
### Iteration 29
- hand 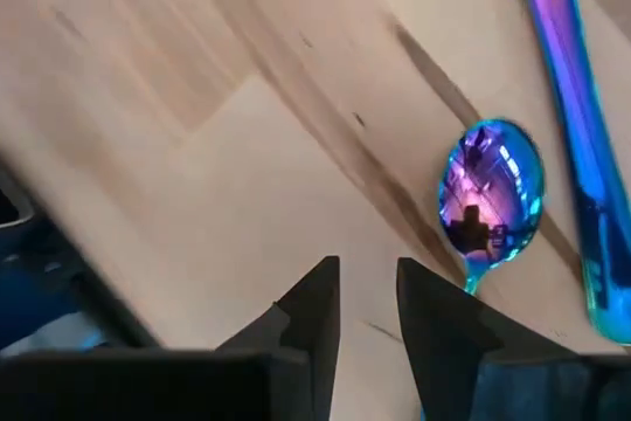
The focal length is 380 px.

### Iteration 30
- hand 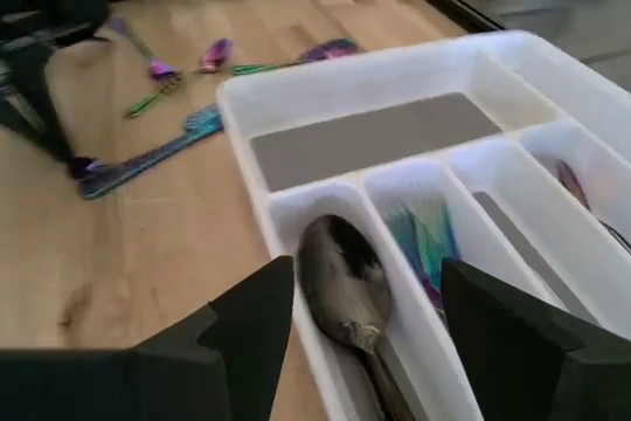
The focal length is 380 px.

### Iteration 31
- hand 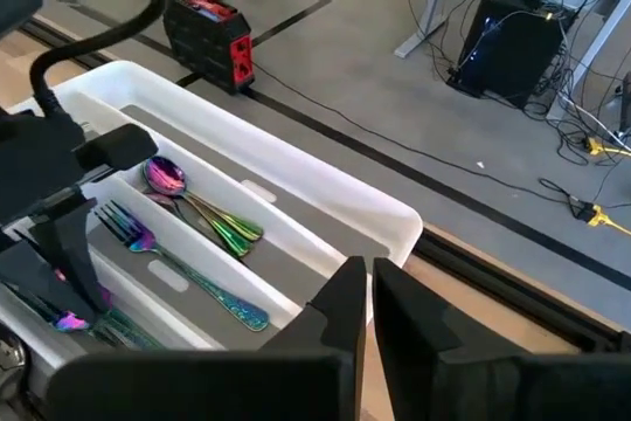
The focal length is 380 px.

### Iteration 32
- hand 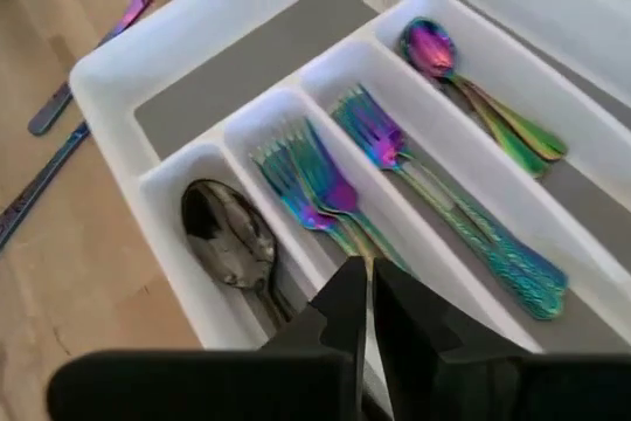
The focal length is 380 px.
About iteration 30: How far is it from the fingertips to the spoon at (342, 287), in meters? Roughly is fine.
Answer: 0.09 m.
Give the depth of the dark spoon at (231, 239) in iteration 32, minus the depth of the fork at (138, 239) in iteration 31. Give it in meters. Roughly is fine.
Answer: -0.11 m.
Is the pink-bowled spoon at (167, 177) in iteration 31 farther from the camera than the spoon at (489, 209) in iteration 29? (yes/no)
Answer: Yes.
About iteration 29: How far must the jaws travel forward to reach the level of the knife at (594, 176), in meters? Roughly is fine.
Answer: 0.01 m.
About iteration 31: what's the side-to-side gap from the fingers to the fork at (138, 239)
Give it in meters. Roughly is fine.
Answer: Left: 0.18 m.
